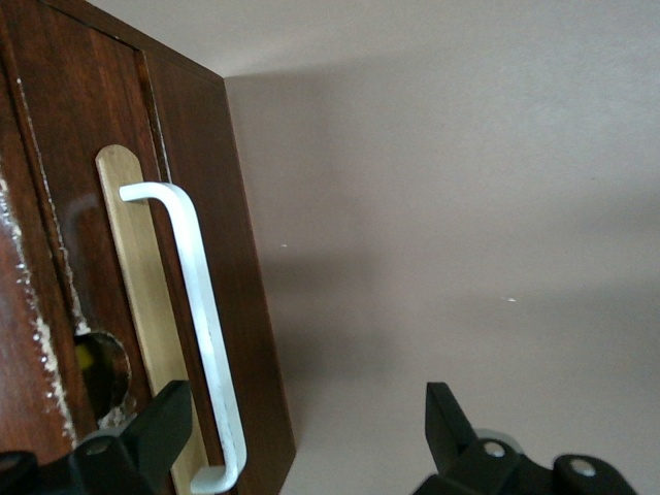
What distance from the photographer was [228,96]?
0.34 m

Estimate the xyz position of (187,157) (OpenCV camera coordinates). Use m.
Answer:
(-0.096, -0.062, 0.263)

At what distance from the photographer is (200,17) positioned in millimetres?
328

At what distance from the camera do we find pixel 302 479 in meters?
0.38

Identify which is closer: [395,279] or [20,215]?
[20,215]

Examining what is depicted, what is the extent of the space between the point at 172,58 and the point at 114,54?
6.0 cm

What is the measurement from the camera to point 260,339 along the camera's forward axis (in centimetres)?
33.4

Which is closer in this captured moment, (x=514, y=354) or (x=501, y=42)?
(x=501, y=42)

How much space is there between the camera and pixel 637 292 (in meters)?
0.30

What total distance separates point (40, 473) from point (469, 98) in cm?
31.6

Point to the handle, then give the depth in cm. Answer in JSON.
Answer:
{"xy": [202, 330], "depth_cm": 20.0}

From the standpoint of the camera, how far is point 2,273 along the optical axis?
14.4 cm

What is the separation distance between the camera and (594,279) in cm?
30.1

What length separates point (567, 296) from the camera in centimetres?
30.6

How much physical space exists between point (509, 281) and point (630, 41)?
18.4 cm

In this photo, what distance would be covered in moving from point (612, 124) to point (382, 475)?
0.34 meters

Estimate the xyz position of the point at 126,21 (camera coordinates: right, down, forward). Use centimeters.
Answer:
(-17.8, -19.9, 34.2)

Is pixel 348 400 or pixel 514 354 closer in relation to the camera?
pixel 514 354
